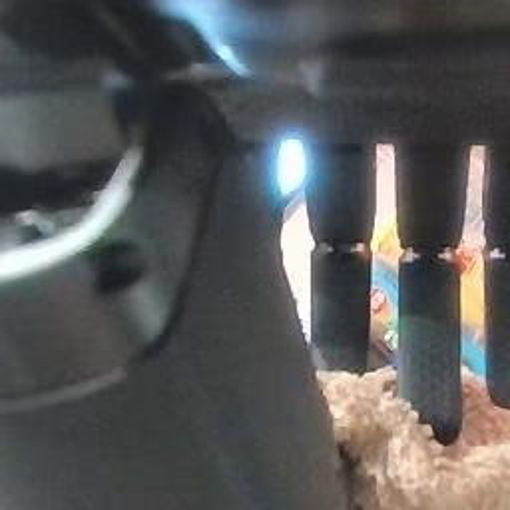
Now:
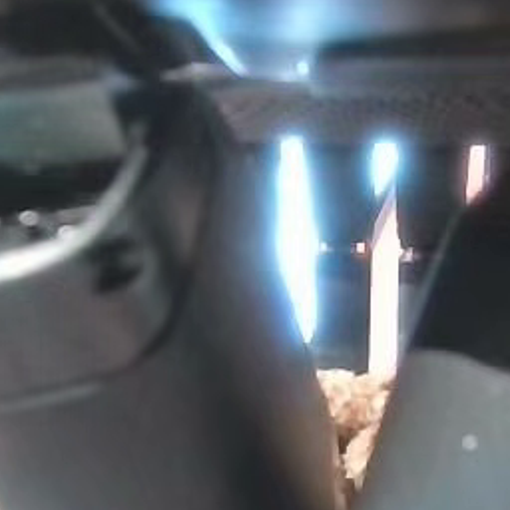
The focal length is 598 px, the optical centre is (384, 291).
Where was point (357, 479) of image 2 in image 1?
hidden
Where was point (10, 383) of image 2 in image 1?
on the gripper
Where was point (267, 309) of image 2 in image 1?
on the gripper
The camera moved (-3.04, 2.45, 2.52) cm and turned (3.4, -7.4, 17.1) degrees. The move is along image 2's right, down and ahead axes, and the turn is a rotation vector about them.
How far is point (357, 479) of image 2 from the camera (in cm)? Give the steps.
Match in image 1: hidden, so can't triangulate
Depth by eye ≈ 9.4 cm
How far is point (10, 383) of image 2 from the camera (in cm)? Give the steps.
Match in image 1: it moves with the camera, so can't triangulate
Depth by eye ≈ 5.3 cm
